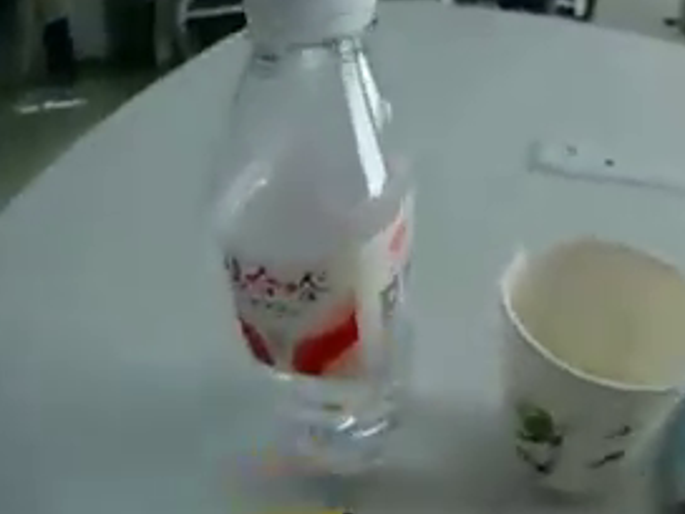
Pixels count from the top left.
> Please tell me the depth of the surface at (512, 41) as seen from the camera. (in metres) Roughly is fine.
~0.68 m
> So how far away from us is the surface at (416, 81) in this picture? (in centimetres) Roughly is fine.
~54 cm
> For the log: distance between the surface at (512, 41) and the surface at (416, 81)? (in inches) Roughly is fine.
~9 in
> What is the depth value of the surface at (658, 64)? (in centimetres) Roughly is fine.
~63 cm
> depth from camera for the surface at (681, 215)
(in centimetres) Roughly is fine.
~32 cm
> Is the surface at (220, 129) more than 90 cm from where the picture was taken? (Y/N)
N
